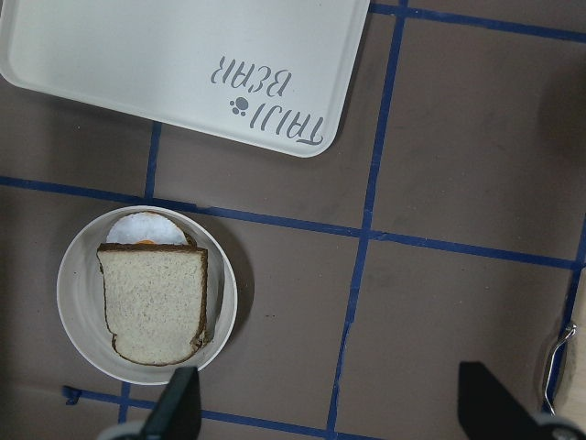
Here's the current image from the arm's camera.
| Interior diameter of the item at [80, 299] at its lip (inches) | 7.6 |
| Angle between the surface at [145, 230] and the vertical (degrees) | 87 |
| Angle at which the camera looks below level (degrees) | 84 |
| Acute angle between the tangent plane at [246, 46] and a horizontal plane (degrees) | 1 |
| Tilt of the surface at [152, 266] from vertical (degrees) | 76 |
